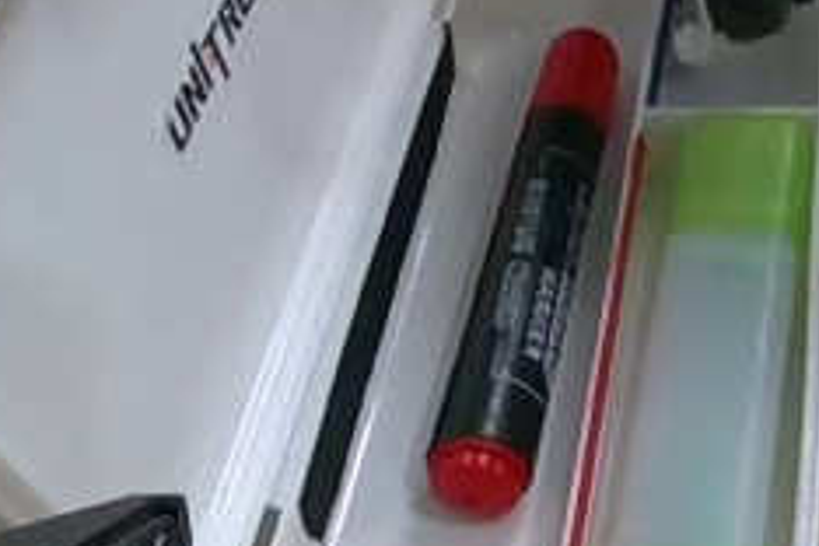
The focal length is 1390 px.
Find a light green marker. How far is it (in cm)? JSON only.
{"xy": [715, 372], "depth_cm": 25.1}
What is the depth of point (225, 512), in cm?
23.0
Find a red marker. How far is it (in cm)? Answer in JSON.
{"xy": [516, 281], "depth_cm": 25.8}
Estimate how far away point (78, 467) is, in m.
0.193
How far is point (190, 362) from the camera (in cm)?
22.7
